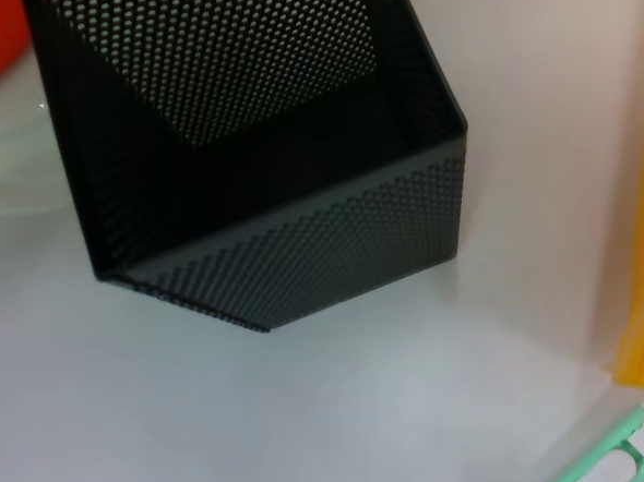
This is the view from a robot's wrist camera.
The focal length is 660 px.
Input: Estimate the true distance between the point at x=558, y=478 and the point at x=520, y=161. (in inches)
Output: 4.0 inches
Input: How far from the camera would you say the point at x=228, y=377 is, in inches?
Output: 8.9 inches
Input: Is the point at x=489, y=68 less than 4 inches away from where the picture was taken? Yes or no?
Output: no
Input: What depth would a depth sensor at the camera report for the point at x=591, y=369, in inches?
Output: 8.1 inches
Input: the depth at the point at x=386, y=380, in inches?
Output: 8.5 inches
